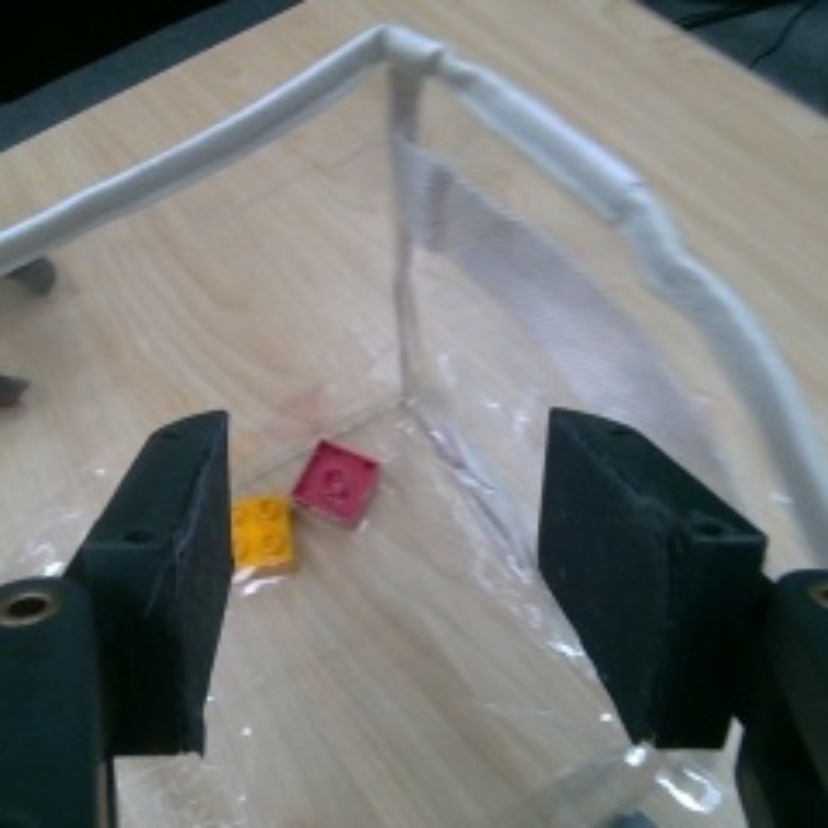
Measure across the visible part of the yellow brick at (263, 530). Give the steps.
Actual span ≈ 3.3 cm
Edges: (263, 498), (263, 574)
Apparent span = 574 − 498 = 76 px
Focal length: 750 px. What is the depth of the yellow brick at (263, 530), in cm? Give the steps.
Distance from the camera = focal length × actual span ÷ apparent span = 750 × 3.3 ÷ 76 = 32.6 cm
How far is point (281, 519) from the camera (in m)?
0.328
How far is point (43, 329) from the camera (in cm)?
42.7
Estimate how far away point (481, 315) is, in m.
0.394
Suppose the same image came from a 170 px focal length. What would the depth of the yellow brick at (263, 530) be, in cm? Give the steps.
Distance from the camera = focal length × actual span ÷ apparent span = 170 × 3.3 ÷ 76 = 7.4 cm
